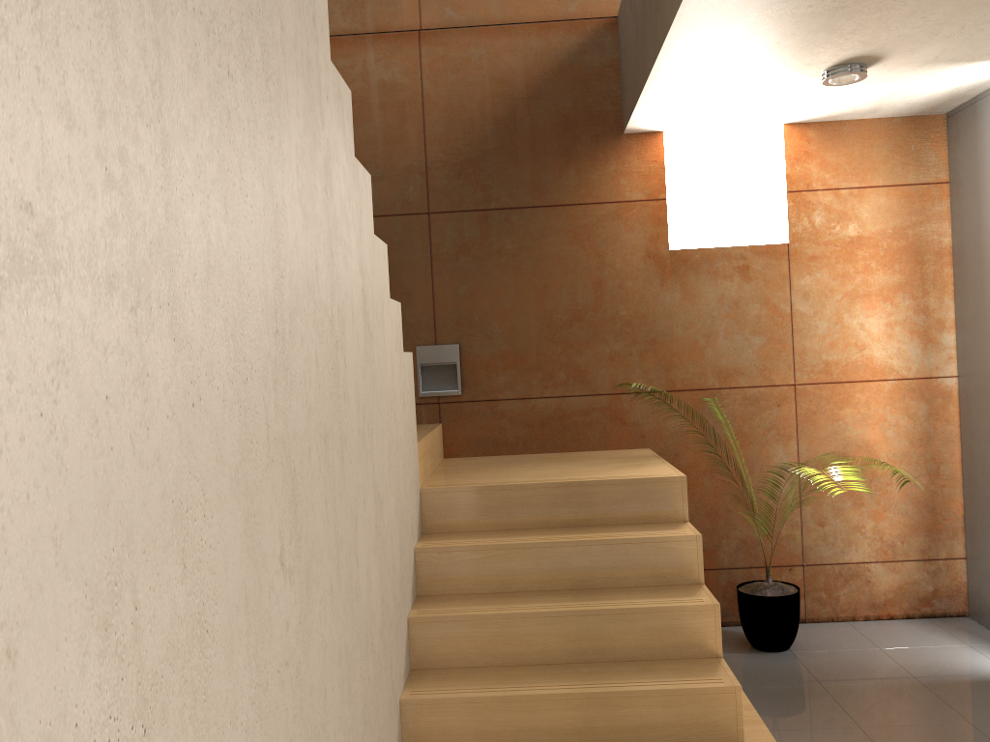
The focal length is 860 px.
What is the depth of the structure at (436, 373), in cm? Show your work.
Edges: (439, 344), (439, 396)
True size ≈ 26.5 cm
Size in pixels = 396 − 344 = 52 px
Distance from the camera = focal length × true size / size in pixels = 860 × 26.5 / 52 = 438.3 cm
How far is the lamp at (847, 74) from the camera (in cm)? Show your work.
Edges: (821, 78), (867, 71)
True size ≈ 18.8 cm
Size in pixels = √((867 − 821)² + (78 − 71)²) = 47 px
Distance from the camera = focal length × true size / size in pixels = 860 × 18.8 / 47 = 344.0 cm
